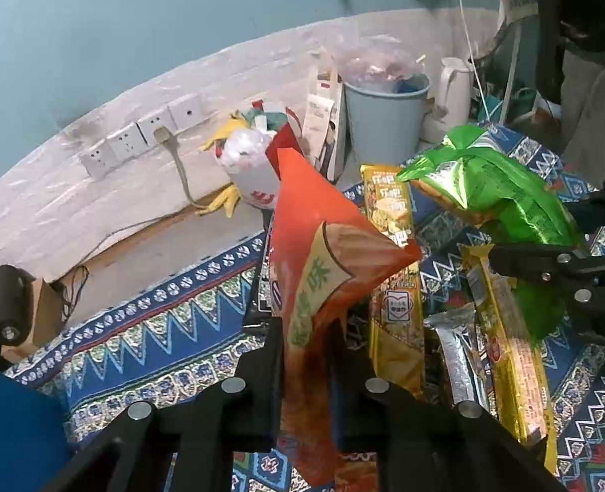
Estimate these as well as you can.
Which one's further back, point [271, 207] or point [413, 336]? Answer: Point [271, 207].
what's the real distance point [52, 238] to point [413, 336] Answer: 0.907 metres.
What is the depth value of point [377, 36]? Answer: 0.566 metres.
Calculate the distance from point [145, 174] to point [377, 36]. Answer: 0.661 metres.
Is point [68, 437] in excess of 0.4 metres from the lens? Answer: No.
